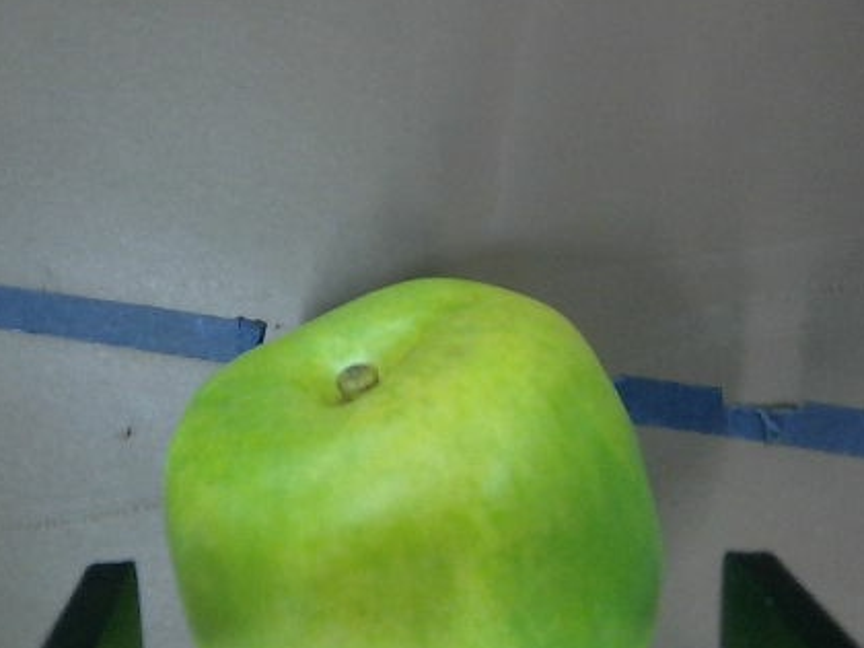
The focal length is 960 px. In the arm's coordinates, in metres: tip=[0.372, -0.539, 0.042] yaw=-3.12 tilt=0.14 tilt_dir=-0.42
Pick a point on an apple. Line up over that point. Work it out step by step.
Apple: pixel (416, 533)
Spot straight below the gripper: (424, 579)
Offset right in the picture ≈ 0.001 m
Offset up in the picture ≈ 0.020 m
Picture right, in the arm's axes = (cos(yaw), sin(yaw)) = (cos(-3.12), sin(-3.12)) = (-1.000, -0.022)
Picture up, in the arm's axes = (-sin(yaw), cos(yaw)) = (0.022, -1.000)
Move = offset right · picture right + offset up · picture up = 0.001 · (-1.000, -0.022) + 0.020 · (0.022, -1.000) = (-0.001, -0.020) m
New position = tip + move = (0.372, -0.539) + (-0.001, -0.020) = (0.371, -0.559) m
Distance to move = √((-0.001)² + (-0.020)²) = 0.02002 m
Lined up to begin with (within 0.02 m)? 0.02002 ≥ 0.02, so no
